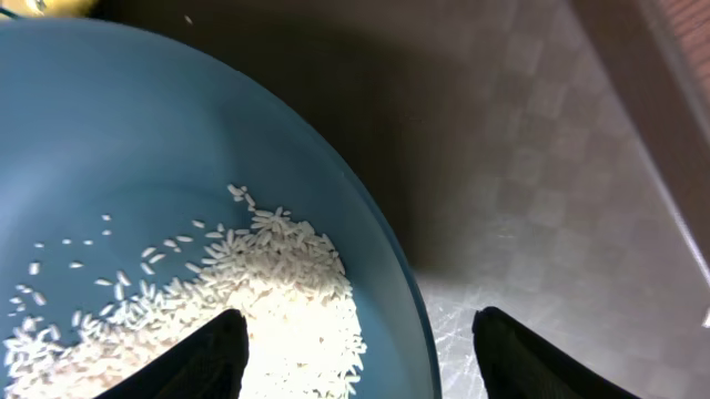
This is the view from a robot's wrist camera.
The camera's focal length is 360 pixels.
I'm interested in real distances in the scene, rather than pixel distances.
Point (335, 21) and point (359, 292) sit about 9.9 cm from each other.
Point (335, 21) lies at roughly 13.1 cm from the camera.
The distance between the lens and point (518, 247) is 13.2 cm.
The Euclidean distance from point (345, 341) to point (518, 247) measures 7.3 cm.
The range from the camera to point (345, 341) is 13.4 cm.
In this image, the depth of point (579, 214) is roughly 13.0 cm.
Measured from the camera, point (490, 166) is 13.1 cm away.
